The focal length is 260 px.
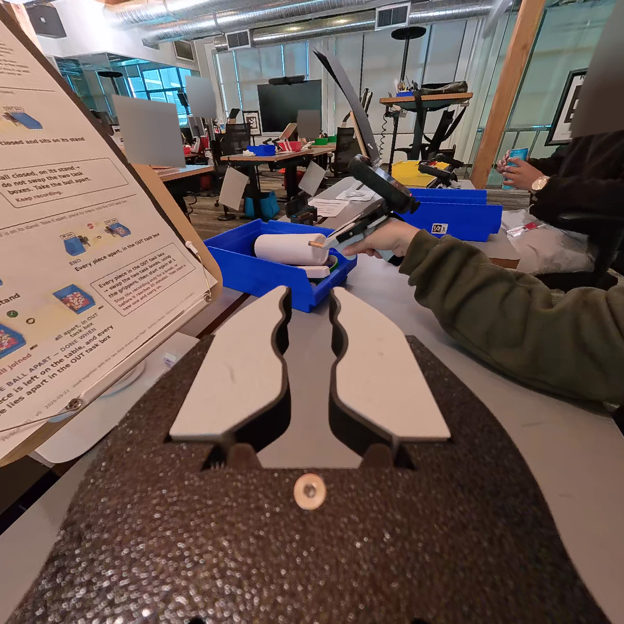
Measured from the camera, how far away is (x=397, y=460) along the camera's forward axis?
0.064m

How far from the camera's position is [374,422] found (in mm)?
65

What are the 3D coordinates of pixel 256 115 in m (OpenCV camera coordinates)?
(-0.818, -2.885, 3.844)

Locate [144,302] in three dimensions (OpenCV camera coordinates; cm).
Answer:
(-20.2, -1.2, 31.6)

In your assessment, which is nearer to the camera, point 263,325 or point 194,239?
point 263,325

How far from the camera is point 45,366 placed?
23.2 centimetres

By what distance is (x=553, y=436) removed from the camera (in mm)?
303

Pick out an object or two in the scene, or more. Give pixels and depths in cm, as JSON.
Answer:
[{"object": "sleeve", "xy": [506, 317], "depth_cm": 35.5}]

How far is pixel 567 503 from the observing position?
0.249 meters

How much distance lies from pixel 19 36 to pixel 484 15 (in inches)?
286.27

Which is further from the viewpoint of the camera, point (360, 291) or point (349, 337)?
point (360, 291)

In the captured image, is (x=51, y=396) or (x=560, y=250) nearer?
(x=51, y=396)

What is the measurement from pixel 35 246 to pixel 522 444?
0.548m

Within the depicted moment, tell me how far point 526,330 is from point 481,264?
0.106 metres

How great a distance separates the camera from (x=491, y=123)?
3039mm

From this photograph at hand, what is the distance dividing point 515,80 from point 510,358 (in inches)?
156.17

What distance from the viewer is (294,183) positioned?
4217mm

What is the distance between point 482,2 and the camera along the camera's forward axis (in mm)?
4282
